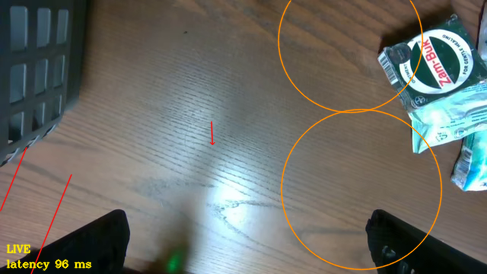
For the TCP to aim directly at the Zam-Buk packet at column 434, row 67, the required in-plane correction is 168 mm right and 33 mm up.
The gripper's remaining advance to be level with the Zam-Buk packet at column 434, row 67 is 152 mm.
